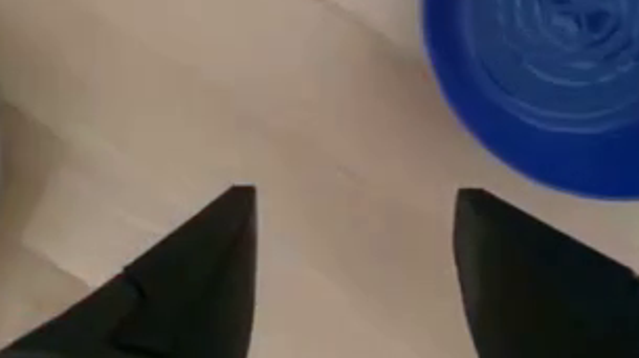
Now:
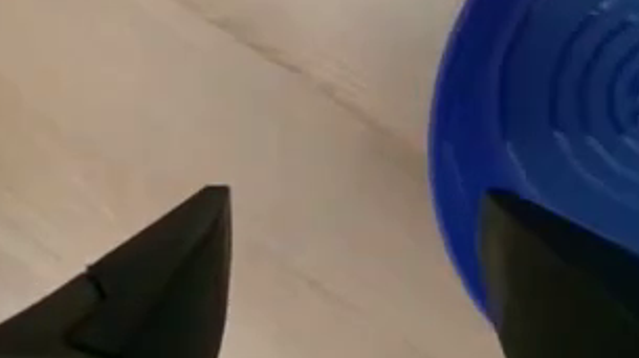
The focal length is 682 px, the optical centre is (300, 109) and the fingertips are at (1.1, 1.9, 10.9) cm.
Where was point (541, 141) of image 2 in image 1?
[491, 46]
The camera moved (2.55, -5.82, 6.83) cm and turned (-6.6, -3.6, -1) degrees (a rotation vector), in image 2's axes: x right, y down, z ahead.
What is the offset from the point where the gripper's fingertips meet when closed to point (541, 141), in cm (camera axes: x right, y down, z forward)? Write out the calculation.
Same point in image 1: (491, 46)
Lens distortion: small
Without the rotation = (491, 46) rotated by (6.6, 3.6, 1) degrees = (544, -33)
Parallax in y = -33 - 141 = -174 px
Pixels from centre = -33 - 109 = -142 px
Depth = (focal length * move down - pixels from centre * move ahead) / parallax = (682 * (-5.82) - (-142) * 6.83) / (-174) = (-3969.24 - (-969.86)) / (-174) = -2999.38 / (-174) = 17.2 cm
Right of the camera = (x - centre x) * depth / focal length = (541 - 300) * 17.2 / 682 = 6.1 cm
Down from the camera = (y - centre y) * depth / focal length = (141 - 109) * 17.2 / 682 = 0.8 cm
From the fingertips = (right, down, depth) - fingertips = (6.1, 0.8, 17.2) - (1.1, 1.9, 10.9) = (5.0, -1.1, 6.3) cm
Would the fingertips close on that exact spot? no
